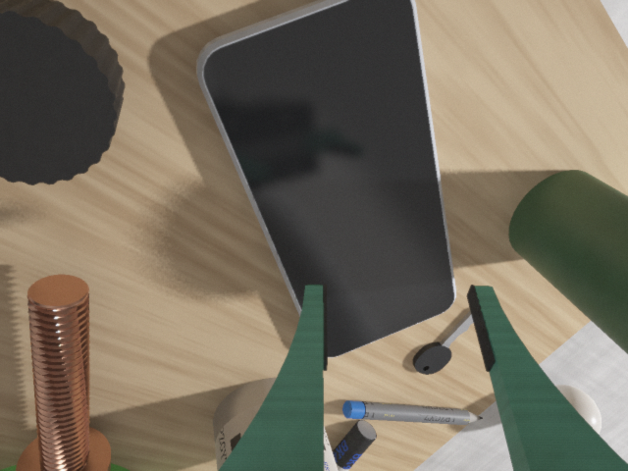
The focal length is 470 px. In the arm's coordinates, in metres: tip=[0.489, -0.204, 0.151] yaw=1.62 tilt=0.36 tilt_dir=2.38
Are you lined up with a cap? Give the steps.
Cap: pixel (54, 92)
Spot straight below the gripper: (347, 212)
Error right in the picture ≈ -0.089 m
Error up in the picture ≈ 0.061 m
Picture right, in the arm's axes = (cos(yaw), sin(yaw)) = (cos(1.62), sin(1.62)) = (-0.049, 0.999)
Picture up, in the arm's axes = (-sin(yaw), cos(yaw)) = (-0.999, -0.049)
Move = error right * picture right + error up * picture up = -0.089 * (-0.049, 0.999) + 0.061 * (-0.999, -0.049) = (-0.057, -0.092) m
Target = tip + move = (0.489, -0.204) + (-0.057, -0.092) = (0.432, -0.296) m
Length of the move = sqrt((-0.057)^2 + (-0.092)^2) = 0.108 m
Lined up (within 0.02 m)? 0.108 >= 0.02, so no
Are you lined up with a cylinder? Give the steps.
Cylinder: pixel (579, 245)
Spot straight below the gripper: (347, 212)
Error right in the picture ≈ 0.090 m
Error up in the picture ≈ -0.011 m
Picture right, in the arm's axes = (cos(yaw), sin(yaw)) = (cos(1.62), sin(1.62)) = (-0.049, 0.999)
Picture up, in the arm's axes = (-sin(yaw), cos(yaw)) = (-0.999, -0.049)
Move = error right * picture right + error up * picture up = 0.090 * (-0.049, 0.999) + (-0.011) * (-0.999, -0.049) = (0.007, 0.090) m
Target = tip + move = (0.489, -0.204) + (0.007, 0.090) = (0.496, -0.114) m
Length of the move = sqrt(0.007^2 + 0.090^2) = 0.090 m
Lined up (within 0.02 m)? 0.090 >= 0.02, so no
